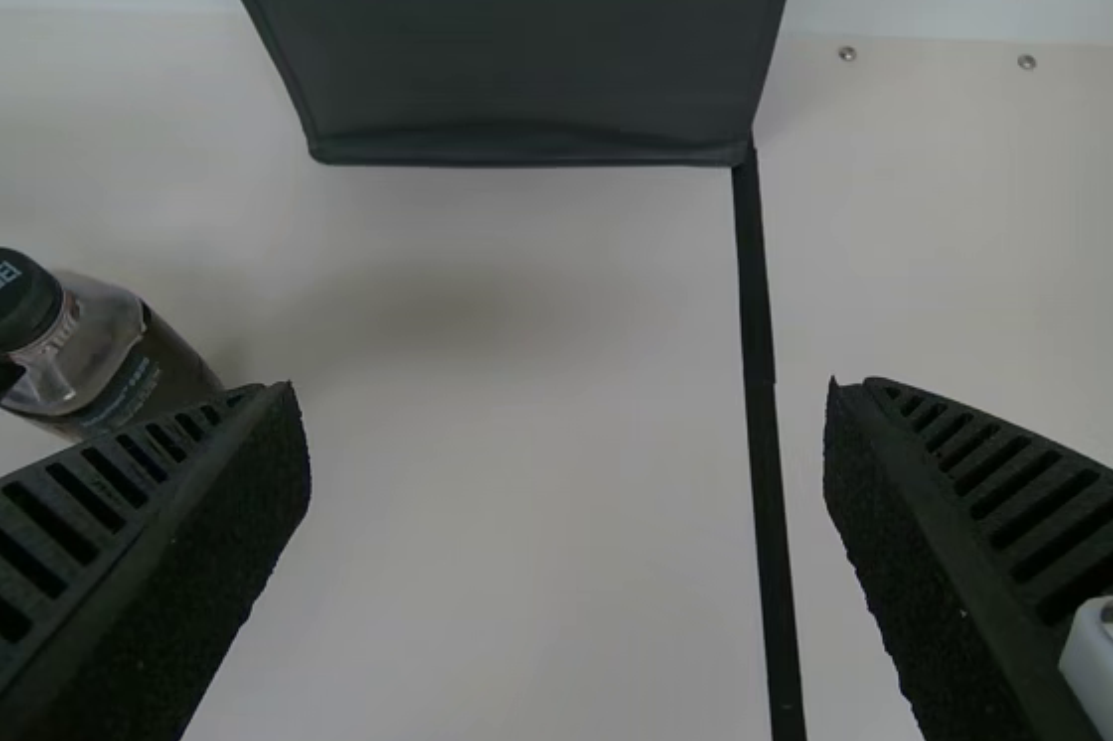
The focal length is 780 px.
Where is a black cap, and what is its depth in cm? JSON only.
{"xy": [20, 293], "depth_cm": 30.0}
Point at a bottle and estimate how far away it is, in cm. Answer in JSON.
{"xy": [106, 364], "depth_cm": 33.5}
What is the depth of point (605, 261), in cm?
50.2
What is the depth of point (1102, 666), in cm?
6.1
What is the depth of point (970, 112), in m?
0.572
